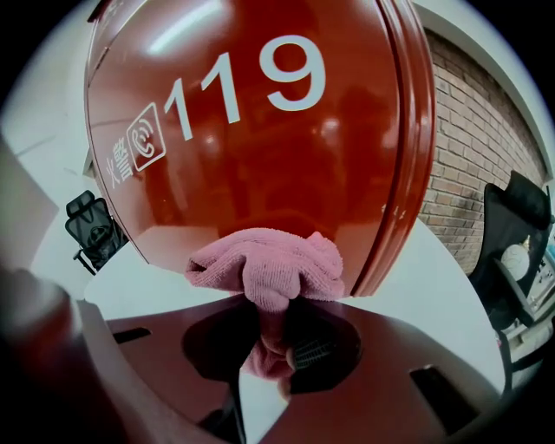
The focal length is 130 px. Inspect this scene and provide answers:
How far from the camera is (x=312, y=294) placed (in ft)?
0.257

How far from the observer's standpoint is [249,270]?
7.3cm

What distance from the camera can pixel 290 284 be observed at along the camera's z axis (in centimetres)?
7.3

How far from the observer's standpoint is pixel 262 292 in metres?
0.074

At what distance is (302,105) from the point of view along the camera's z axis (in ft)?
0.159

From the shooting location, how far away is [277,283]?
0.073 meters

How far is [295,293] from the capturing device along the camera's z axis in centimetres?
7.7

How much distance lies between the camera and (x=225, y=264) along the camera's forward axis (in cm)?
7.8
